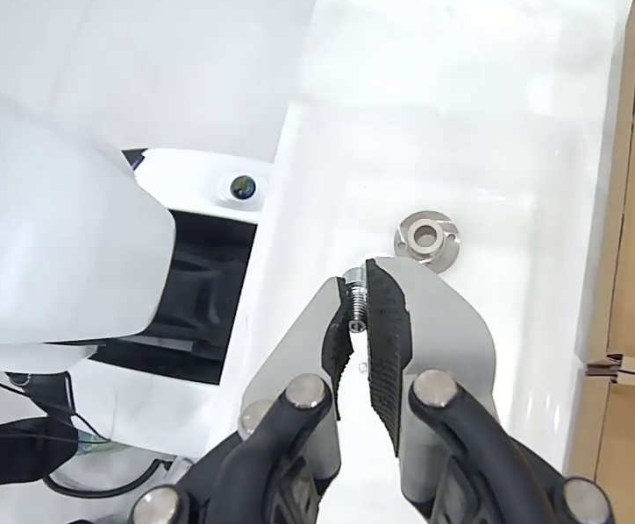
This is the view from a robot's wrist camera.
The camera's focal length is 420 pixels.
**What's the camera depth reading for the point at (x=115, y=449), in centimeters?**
116.3 cm from the camera.

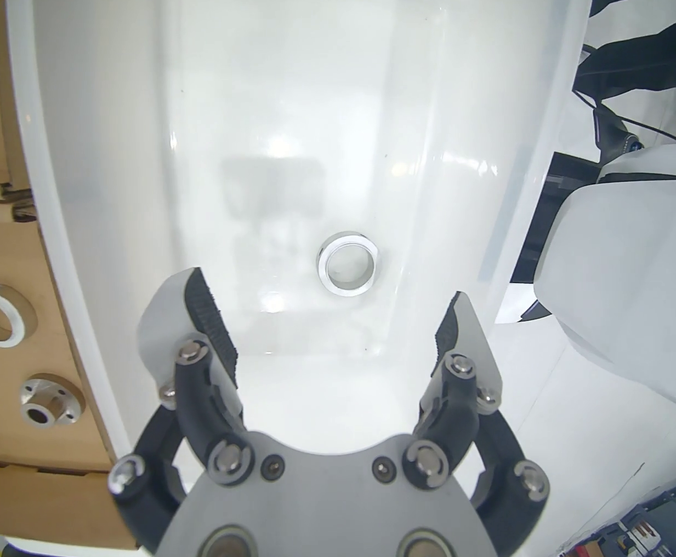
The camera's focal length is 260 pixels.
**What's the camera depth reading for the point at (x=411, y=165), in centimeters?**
19.2 cm from the camera.

